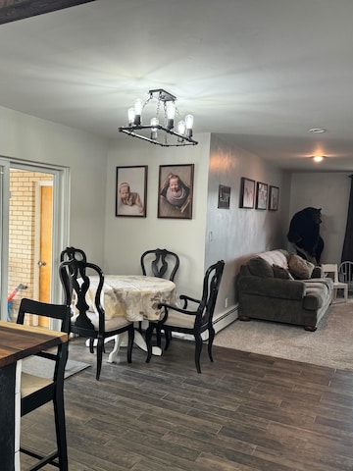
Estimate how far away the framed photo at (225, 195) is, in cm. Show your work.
Edges: (225, 185), (223, 209)
Real size ≈ 29.0 cm
Size in the image = √((225 − 223)² + (209 − 185)²) = 24 px
Focal length ≈ 440 px
Depth = focal length × real size / size in the image = 440 × 29.0 / 24 = 531.7 cm
